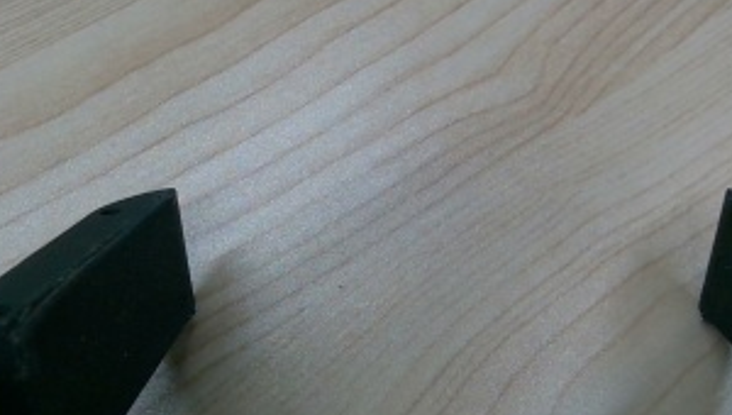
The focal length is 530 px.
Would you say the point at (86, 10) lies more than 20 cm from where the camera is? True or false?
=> false
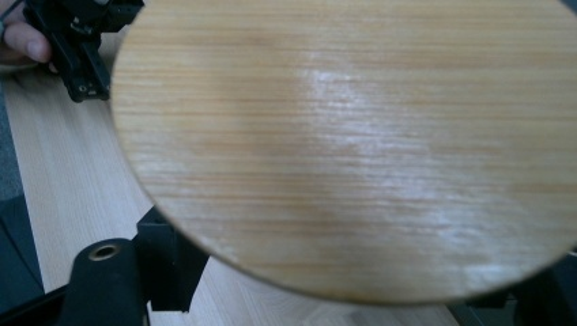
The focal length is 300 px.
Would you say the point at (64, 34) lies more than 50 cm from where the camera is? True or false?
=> false
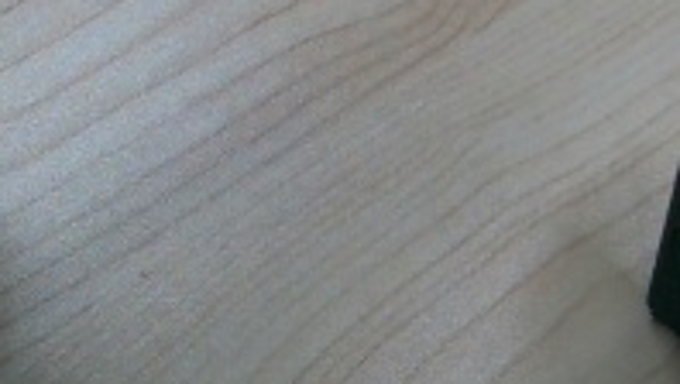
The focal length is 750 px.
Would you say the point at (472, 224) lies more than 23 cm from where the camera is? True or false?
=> false
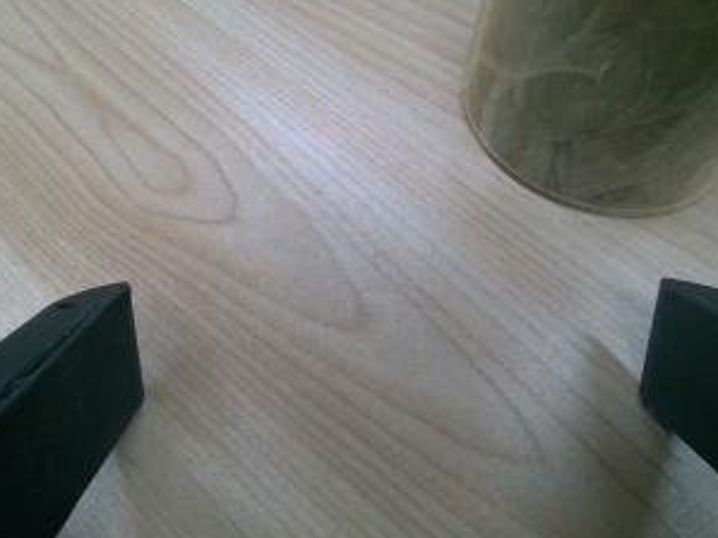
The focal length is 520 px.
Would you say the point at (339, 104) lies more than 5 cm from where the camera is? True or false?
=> true
